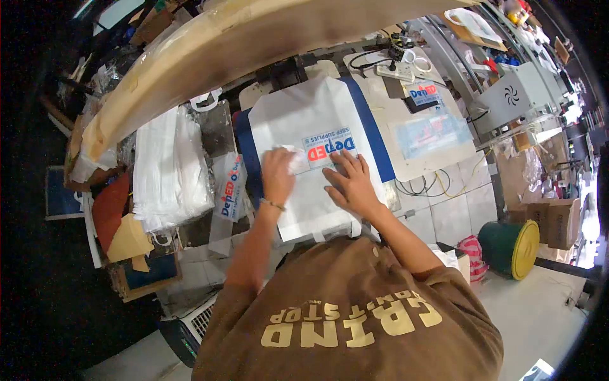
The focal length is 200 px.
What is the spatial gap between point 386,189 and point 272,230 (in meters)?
0.307

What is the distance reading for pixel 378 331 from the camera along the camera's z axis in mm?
188

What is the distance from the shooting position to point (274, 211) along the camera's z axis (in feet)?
1.463

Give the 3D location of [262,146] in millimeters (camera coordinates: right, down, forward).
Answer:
(-144, -123, 512)

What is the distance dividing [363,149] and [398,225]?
211mm

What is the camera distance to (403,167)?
607 millimetres

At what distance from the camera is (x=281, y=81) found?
59.1cm

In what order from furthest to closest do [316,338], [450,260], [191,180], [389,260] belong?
[450,260] → [191,180] → [389,260] → [316,338]

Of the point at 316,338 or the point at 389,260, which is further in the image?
the point at 389,260

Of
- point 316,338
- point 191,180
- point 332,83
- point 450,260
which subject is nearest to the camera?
point 316,338

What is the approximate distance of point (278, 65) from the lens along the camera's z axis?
59.3 centimetres

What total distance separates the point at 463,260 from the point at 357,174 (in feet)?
2.984

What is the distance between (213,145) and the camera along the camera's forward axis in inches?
25.85

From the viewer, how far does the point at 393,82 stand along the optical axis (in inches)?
23.90

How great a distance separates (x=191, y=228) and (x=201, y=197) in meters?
0.165

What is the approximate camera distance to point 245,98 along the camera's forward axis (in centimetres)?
66.2

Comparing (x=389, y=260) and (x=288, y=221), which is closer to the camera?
(x=389, y=260)

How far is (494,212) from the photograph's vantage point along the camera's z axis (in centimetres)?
110.2

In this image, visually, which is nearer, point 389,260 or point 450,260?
point 389,260

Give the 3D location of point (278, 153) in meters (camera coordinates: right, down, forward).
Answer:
(-0.090, -0.090, 0.459)

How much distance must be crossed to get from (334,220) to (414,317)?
1.077 ft

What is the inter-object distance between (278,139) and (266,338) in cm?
45.7

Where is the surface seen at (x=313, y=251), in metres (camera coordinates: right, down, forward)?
(-0.004, 0.158, 0.498)
